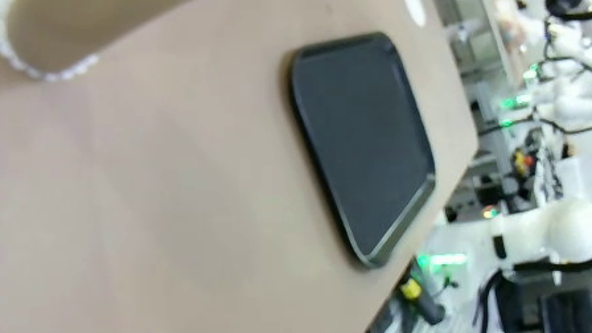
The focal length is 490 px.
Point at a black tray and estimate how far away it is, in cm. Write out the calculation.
Pixel: (356, 111)
Endpoints: (332, 42), (401, 235)
Apparent size = sqrt((401 - 332)^2 + (235 - 42)^2) = 205 px
Physical size: about 26.2 cm
Distance from the camera = focal length * physical size / apparent size = 490 * 26.2 / 205 = 62.6 cm
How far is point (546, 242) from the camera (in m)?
0.97
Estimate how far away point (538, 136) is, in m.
2.63
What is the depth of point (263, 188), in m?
0.42
